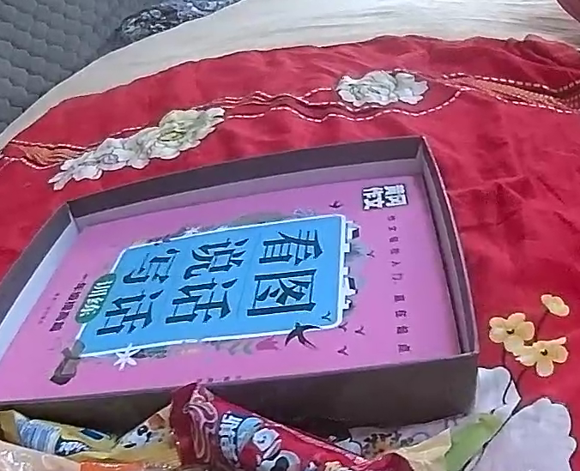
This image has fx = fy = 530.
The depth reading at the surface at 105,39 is 1273 millimeters.
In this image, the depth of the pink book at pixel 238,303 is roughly 298 millimeters.
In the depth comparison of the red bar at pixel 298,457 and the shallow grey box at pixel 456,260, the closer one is the red bar.
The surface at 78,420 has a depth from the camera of 226 millimeters.
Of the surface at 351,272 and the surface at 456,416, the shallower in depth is the surface at 456,416.
